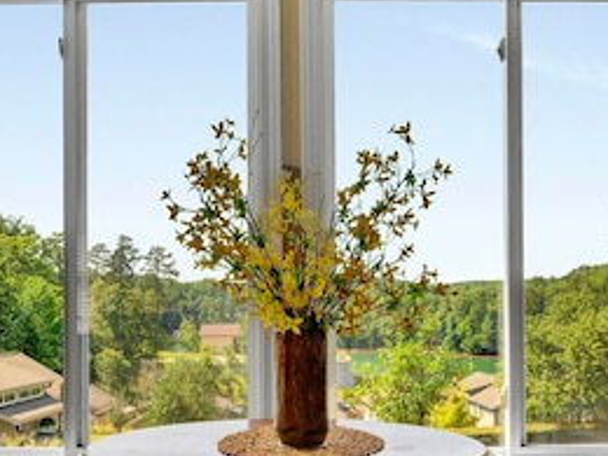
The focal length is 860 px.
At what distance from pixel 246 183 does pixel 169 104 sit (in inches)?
14.9

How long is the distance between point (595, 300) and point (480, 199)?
49 cm

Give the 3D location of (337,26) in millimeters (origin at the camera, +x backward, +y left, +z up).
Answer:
(-2789, -106, 628)

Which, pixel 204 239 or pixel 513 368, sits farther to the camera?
pixel 513 368

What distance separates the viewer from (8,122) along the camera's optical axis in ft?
9.17

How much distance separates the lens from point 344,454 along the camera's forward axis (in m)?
1.80

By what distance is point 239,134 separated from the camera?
2.73 meters

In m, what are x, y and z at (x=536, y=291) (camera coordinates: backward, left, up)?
(-2.75, -0.74, -0.20)

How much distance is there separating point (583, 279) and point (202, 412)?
1.29m

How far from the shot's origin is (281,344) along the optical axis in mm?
1874

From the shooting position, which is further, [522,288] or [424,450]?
[522,288]

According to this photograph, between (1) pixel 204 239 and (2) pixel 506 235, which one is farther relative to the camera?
(2) pixel 506 235

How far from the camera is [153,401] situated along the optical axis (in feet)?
8.89

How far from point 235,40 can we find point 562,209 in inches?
45.9

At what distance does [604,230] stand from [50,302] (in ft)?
5.85

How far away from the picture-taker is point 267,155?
104 inches

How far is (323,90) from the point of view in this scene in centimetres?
269

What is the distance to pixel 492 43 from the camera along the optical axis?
2.81 metres

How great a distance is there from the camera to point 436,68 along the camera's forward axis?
2.80 meters

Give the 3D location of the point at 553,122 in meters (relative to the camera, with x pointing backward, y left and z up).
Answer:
(-2.80, -0.80, 0.33)

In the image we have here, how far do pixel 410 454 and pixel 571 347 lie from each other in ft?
3.68
